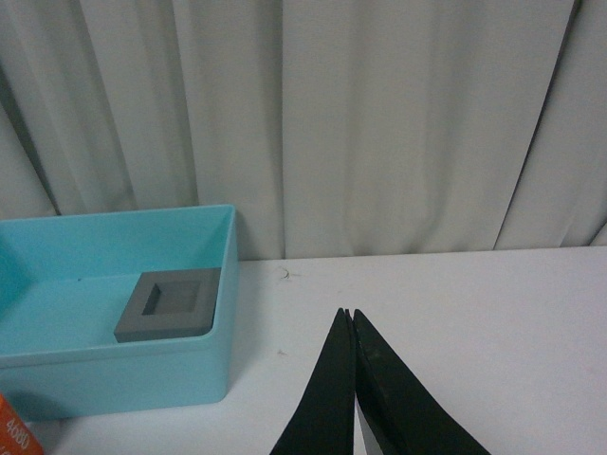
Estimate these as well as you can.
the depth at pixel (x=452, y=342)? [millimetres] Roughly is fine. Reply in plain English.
I'd estimate 433mm.
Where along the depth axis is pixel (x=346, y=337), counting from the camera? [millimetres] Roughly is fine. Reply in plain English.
Its depth is about 84mm.
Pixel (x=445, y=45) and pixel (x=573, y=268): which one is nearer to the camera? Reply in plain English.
Pixel (x=445, y=45) is closest.
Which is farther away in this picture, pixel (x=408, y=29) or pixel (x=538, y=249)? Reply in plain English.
Probably pixel (x=538, y=249).
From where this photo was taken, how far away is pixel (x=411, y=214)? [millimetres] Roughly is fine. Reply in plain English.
Around 541mm.
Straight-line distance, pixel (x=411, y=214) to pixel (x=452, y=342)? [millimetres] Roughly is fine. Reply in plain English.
188mm or so.
